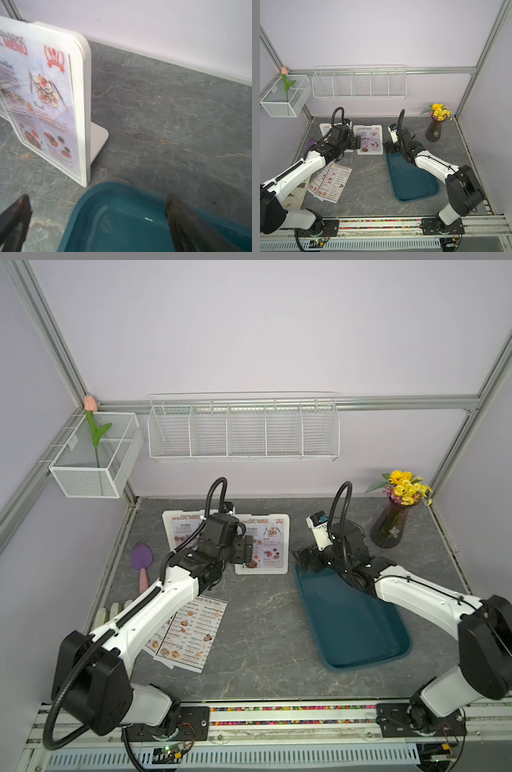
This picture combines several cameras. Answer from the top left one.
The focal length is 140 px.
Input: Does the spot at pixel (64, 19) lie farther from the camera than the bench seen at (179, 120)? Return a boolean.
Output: true
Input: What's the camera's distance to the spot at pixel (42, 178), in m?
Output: Approximately 0.238m.
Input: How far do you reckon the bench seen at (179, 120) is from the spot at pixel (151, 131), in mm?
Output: Looks like 62mm.
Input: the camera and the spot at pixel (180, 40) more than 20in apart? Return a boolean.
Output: false
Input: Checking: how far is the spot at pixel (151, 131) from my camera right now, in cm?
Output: Its depth is about 30.1cm.
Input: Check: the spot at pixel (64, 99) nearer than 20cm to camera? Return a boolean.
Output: true
